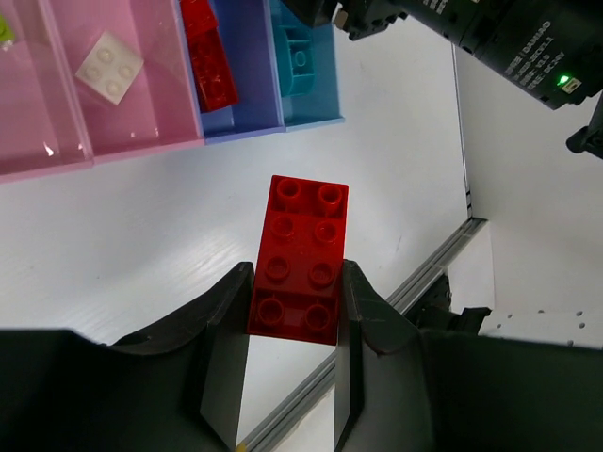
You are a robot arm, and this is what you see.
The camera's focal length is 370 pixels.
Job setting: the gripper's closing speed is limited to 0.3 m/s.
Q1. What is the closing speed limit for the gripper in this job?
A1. 0.3 m/s

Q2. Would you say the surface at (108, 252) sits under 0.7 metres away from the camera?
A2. Yes.

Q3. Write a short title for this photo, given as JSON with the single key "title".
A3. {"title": "Gripper Holding a Red Toy Brick Near Coloured Bins"}

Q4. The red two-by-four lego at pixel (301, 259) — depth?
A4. Roughly 0.135 metres from the viewpoint.

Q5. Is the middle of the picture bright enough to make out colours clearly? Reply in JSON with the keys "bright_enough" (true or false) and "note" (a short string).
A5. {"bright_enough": true, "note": "Colours in the middle of the picture are easy to tell apart."}

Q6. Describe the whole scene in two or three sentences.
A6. A dark two-fingered gripper holds a red studded toy brick above a pale work surface. Beyond it are pink, blue and light blue compartments with toy bricks in them. Part of a black device with a small green light shows at the upper right.

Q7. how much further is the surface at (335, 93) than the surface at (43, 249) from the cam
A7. Just about 0.081 metres.

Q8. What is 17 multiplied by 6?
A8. 102

